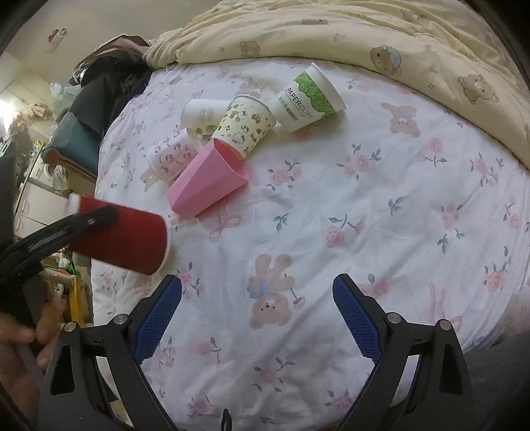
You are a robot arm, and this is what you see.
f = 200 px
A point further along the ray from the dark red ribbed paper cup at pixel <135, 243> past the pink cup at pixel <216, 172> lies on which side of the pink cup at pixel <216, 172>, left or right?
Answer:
Right.
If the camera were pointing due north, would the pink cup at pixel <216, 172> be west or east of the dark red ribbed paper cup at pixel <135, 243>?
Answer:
East.
